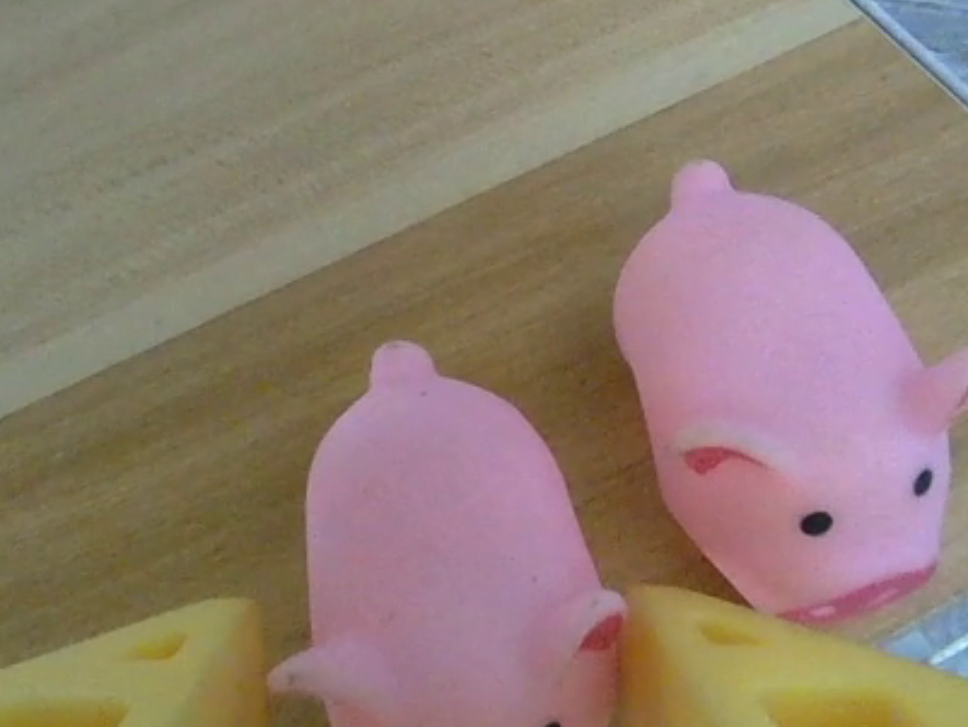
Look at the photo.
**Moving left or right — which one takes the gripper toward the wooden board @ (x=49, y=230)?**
Left

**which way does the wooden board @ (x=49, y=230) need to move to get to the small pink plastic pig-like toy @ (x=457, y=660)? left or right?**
Right

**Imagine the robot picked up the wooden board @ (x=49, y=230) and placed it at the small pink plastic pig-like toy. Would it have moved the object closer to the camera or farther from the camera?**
Closer

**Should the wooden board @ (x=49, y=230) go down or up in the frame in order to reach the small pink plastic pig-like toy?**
Down

